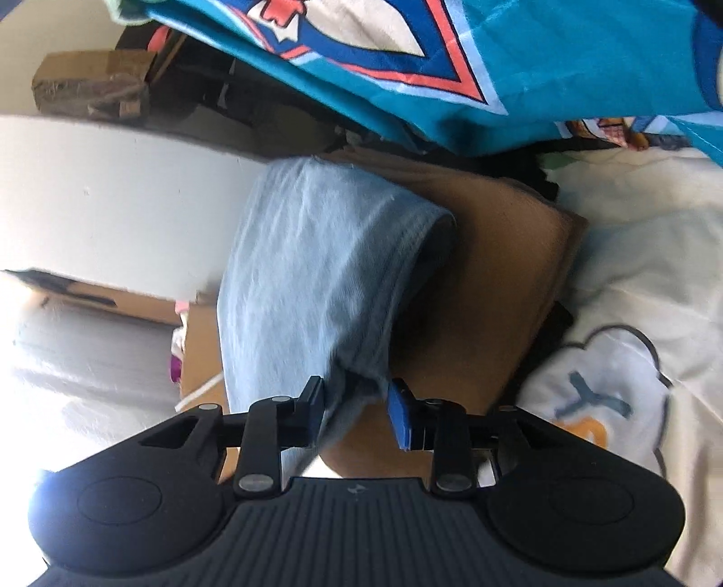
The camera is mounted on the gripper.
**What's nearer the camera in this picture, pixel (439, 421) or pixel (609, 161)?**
Pixel (439, 421).

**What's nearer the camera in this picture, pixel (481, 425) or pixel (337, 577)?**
Pixel (337, 577).

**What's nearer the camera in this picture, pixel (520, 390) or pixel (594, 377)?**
Pixel (594, 377).

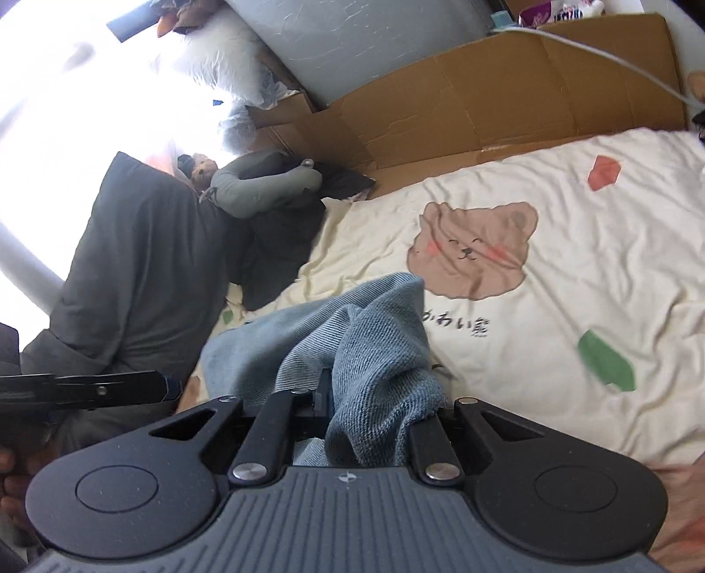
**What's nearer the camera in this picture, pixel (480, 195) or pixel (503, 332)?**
Pixel (503, 332).

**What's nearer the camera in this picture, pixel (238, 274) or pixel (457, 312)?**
Pixel (457, 312).

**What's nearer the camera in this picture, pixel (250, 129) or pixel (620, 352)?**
Pixel (620, 352).

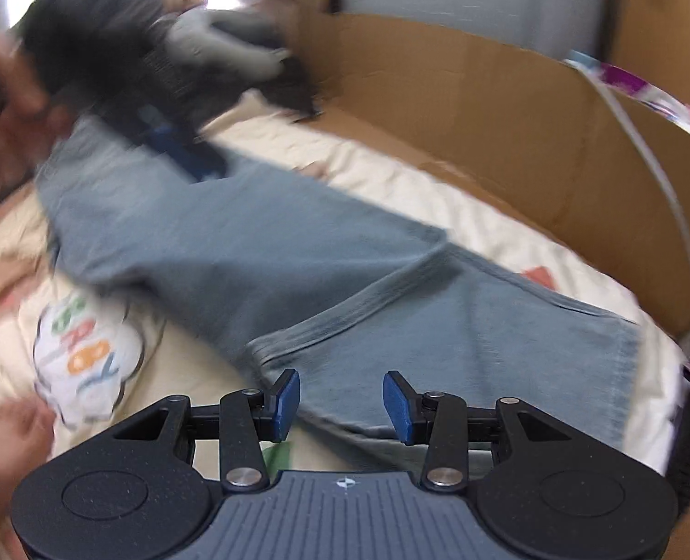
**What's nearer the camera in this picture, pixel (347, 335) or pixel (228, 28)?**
Pixel (347, 335).

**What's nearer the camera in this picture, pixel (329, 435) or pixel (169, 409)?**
Pixel (169, 409).

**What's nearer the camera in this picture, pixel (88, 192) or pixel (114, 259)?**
Pixel (114, 259).

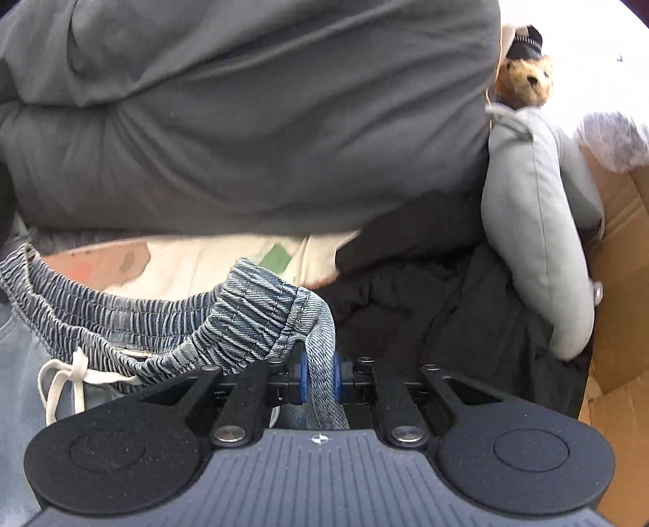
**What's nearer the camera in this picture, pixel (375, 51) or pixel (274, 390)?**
Pixel (274, 390).

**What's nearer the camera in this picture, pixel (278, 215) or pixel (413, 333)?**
Pixel (413, 333).

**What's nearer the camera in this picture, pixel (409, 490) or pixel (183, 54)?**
Pixel (409, 490).

